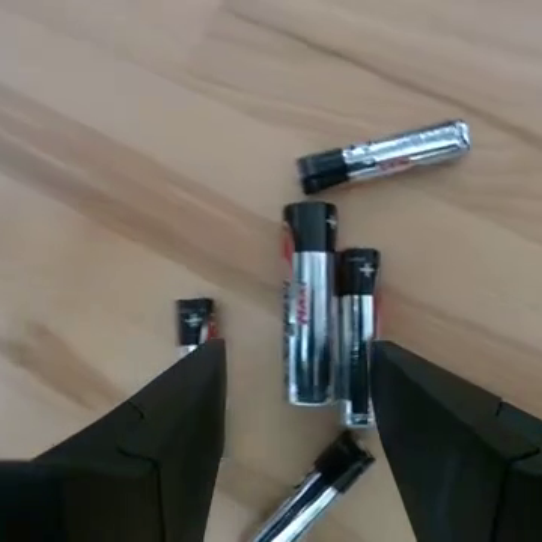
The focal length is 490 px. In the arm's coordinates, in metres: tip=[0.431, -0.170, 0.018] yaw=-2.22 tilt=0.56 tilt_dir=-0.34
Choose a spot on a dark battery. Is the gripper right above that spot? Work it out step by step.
Dark battery: at (357, 268)
Going straight down, the gripper lands at: (311, 361)
Gap right in the image ≈ 0.012 m
Gap up in the image ≈ 0.022 m
Image right, in the arm's axes = (cos(yaw), sin(yaw)) = (cos(-2.22), sin(-2.22)) = (-0.605, -0.797)
Image up, in the arm's axes = (-sin(yaw), cos(yaw)) = (0.797, -0.605)
Move = gap right * image right + gap up * image up = 0.012 * (-0.605, -0.797) + 0.022 * (0.797, -0.605) = (0.010, -0.023) m
New position = tip + move = (0.431, -0.170) + (0.010, -0.023) = (0.441, -0.193) m
Length of the move = sqrt(0.010^2 + (-0.023)^2) = 0.025 m
Lined up (within 0.02 m)? 0.025 >= 0.02, so no
